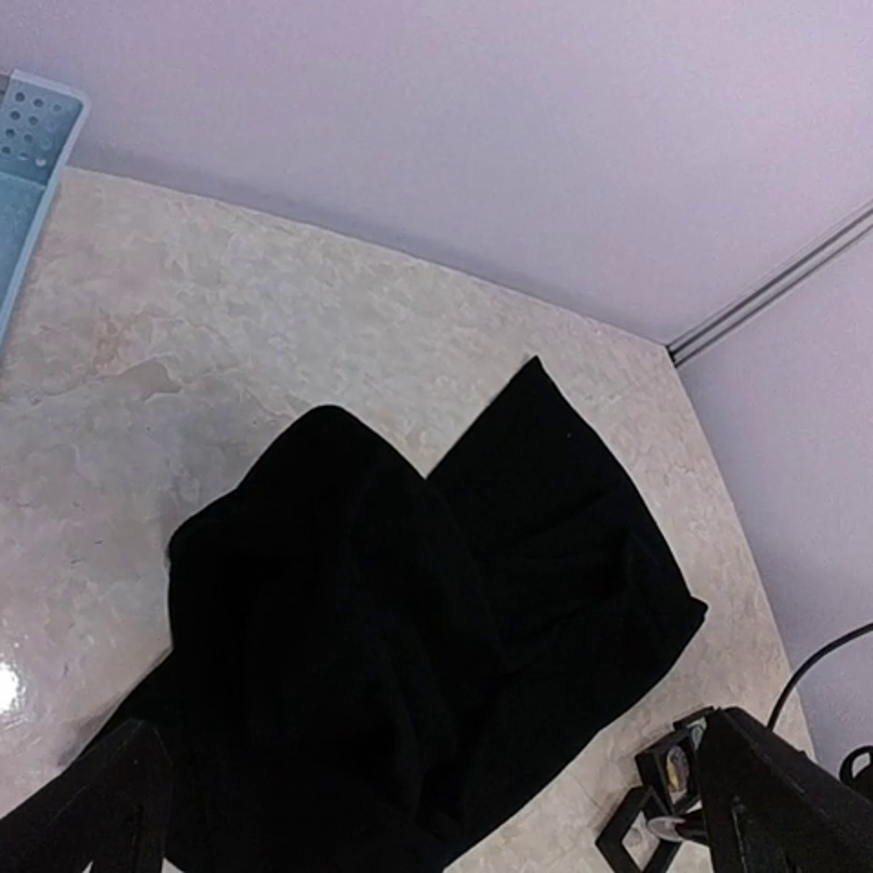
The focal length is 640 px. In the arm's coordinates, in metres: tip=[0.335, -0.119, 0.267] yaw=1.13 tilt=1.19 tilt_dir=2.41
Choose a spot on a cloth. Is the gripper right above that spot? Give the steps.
Cloth: pixel (468, 686)
Going straight down, the gripper lands at: (117, 795)
Error right in the image ≈ 0.202 m
Error up in the image ≈ 0.096 m
Image right, in the arm's axes = (cos(yaw), sin(yaw)) = (cos(1.13), sin(1.13)) = (0.427, 0.904)
Image up, in the arm's axes = (-sin(yaw), cos(yaw)) = (-0.904, 0.427)
Move = error right × image right + error up × image up = 0.202 × (0.427, 0.904) + 0.096 × (-0.904, 0.427) = (-0.001, 0.224) m
New position = tip + move = (0.335, -0.119) + (-0.001, 0.224) = (0.334, 0.105) m
Length of the move = √((-0.001)² + 0.224²) = 0.224 m
Lined up (within 0.02 m)? 0.224 ≥ 0.02, so no
